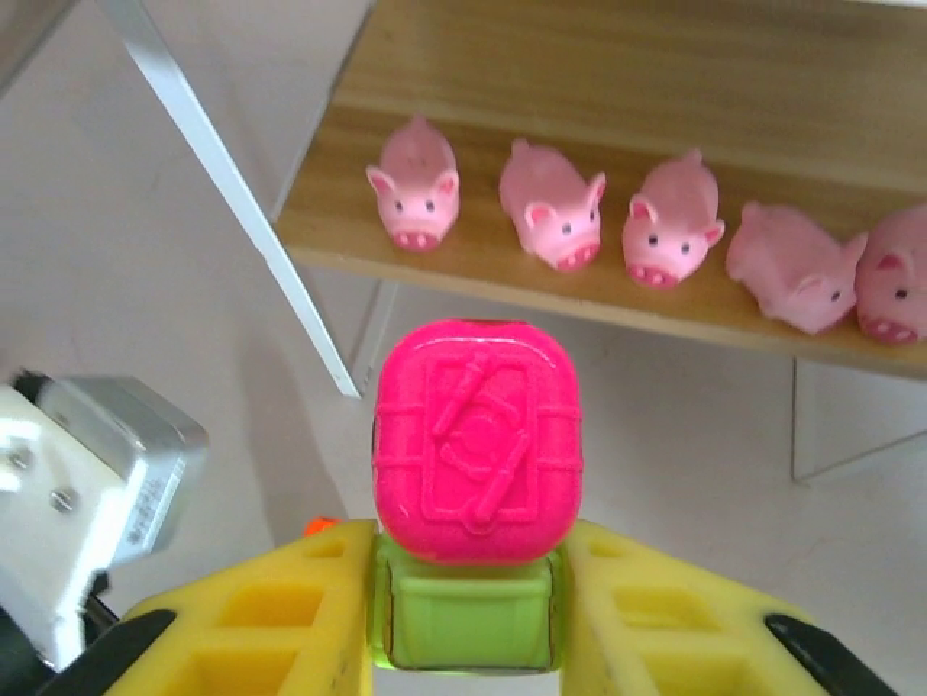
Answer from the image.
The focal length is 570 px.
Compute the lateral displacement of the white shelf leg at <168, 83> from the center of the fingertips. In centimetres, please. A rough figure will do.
Left: 8 centimetres

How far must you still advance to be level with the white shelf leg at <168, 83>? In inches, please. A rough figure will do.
4 inches

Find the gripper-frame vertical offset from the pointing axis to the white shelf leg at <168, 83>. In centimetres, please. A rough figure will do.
Up: 7 centimetres

